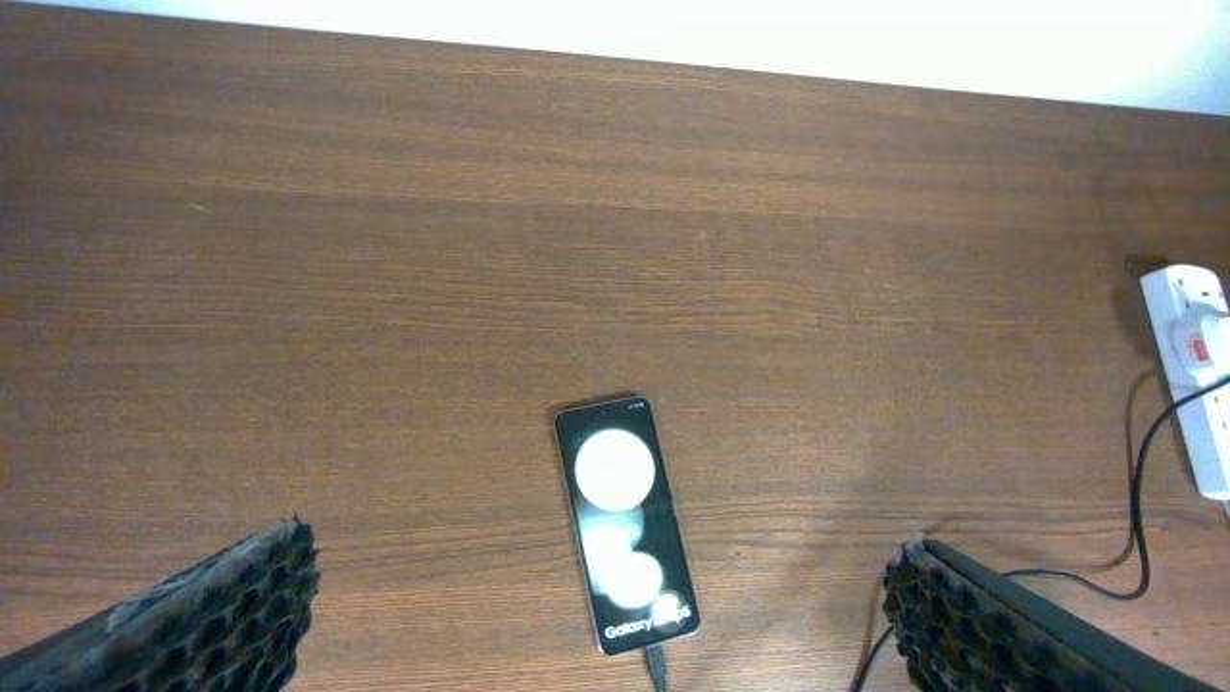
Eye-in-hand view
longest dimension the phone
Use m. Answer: Around 0.165 metres
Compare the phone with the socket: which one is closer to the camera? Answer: The phone
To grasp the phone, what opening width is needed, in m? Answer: Around 0.069 metres
